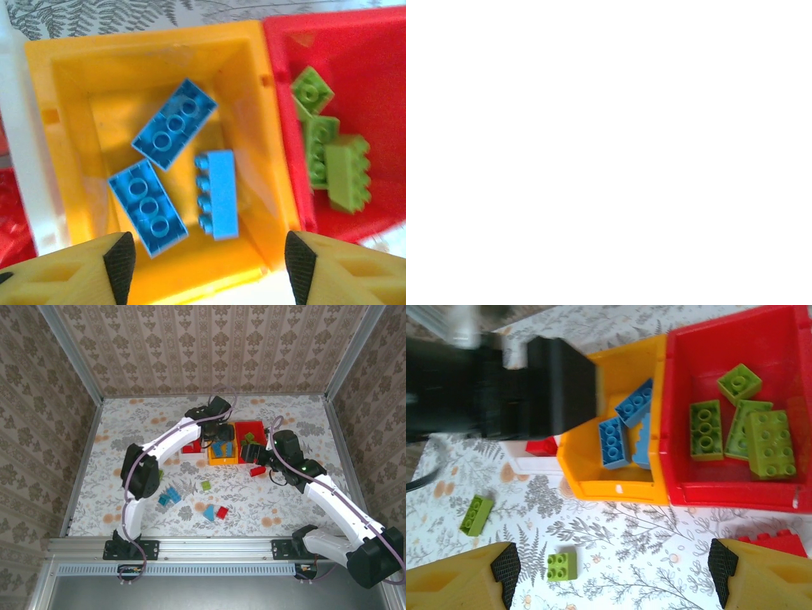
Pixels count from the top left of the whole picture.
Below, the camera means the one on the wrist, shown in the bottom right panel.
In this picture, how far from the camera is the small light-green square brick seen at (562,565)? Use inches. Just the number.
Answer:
12.0
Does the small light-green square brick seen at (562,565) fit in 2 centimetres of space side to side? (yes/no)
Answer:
no
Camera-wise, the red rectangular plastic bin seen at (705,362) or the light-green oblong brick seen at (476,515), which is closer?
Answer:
red rectangular plastic bin
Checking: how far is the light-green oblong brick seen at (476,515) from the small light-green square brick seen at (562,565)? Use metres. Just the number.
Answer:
0.197
